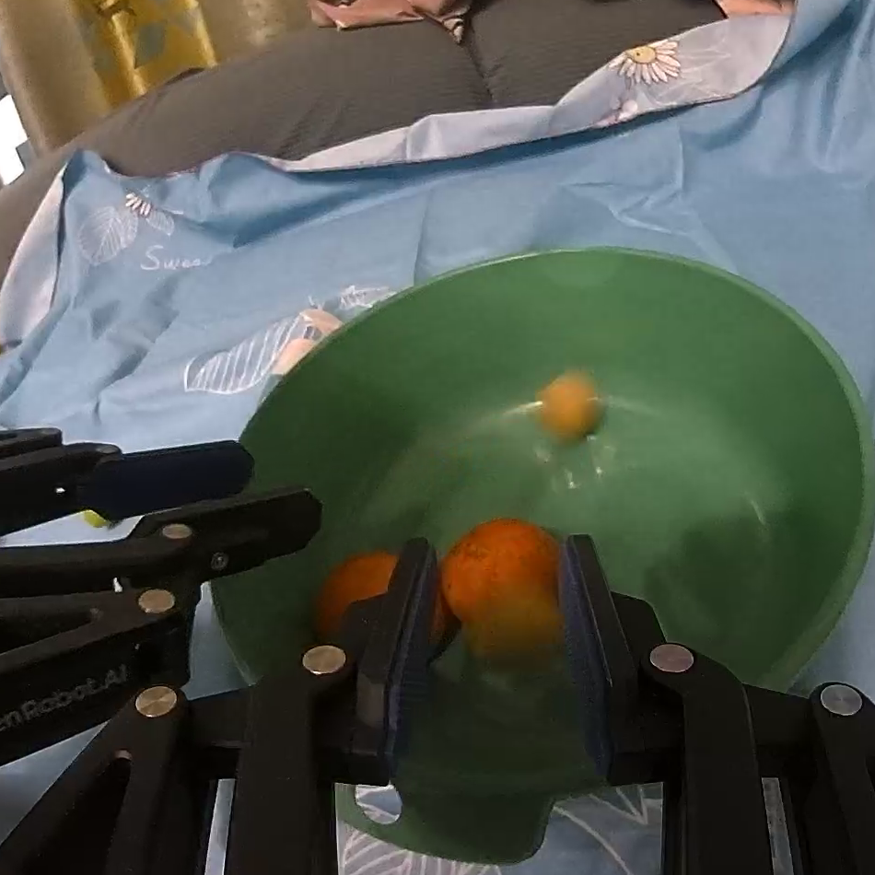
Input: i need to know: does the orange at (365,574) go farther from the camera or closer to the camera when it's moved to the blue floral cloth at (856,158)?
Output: farther
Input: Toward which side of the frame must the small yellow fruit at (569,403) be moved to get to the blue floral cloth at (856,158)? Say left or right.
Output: right
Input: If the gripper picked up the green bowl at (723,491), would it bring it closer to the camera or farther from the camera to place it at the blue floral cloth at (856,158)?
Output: farther
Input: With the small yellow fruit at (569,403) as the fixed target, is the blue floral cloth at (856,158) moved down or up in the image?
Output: down
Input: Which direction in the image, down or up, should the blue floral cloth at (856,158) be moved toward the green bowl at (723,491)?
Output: down
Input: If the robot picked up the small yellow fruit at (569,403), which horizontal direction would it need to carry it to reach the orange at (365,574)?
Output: left
